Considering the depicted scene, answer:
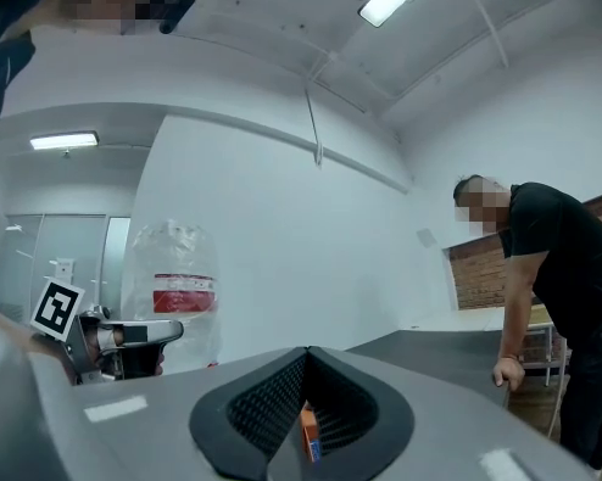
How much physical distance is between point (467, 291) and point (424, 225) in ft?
2.573

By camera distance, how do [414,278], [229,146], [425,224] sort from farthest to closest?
1. [425,224]
2. [414,278]
3. [229,146]

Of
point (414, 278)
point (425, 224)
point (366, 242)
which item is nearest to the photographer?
point (366, 242)

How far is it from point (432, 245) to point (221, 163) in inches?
73.82

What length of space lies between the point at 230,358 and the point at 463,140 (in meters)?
2.486

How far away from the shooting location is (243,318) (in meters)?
0.730

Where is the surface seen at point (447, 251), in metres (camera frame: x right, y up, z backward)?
(1.487, -0.078, -1.560)

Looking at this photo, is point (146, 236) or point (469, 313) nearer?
point (146, 236)

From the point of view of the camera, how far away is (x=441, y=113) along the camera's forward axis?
1.523m

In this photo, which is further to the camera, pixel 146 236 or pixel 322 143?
pixel 322 143

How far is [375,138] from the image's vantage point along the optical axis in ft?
5.676

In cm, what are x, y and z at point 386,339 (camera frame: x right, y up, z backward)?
(52.2, -59.4, -95.5)

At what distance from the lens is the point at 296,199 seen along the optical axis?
1.053 m

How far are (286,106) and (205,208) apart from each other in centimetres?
100.7

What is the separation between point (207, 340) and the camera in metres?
0.409

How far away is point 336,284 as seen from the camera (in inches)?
39.54

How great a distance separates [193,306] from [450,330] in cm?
127.2

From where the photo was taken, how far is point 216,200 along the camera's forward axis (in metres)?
0.825

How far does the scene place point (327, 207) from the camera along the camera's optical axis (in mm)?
1148

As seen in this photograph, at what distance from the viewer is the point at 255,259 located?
83.5 centimetres

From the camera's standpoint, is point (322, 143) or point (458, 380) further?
point (322, 143)

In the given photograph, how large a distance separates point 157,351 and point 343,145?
1575 mm

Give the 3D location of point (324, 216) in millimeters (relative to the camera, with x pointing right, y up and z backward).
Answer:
(143, 149, -1113)
